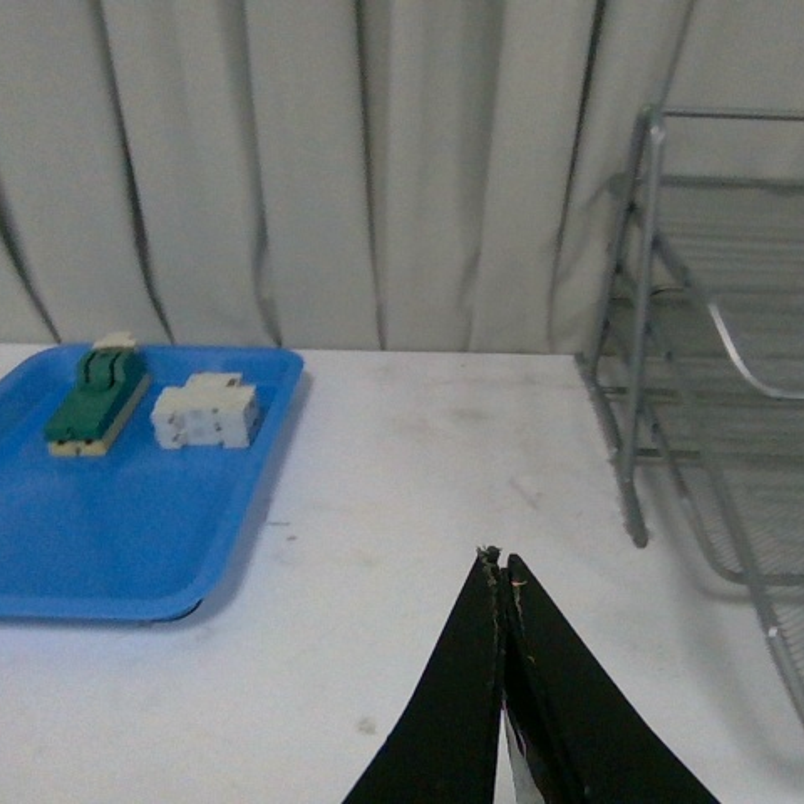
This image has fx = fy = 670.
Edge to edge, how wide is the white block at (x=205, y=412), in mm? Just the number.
83
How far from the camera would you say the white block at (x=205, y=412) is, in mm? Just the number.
540
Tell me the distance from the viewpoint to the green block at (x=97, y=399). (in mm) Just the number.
561
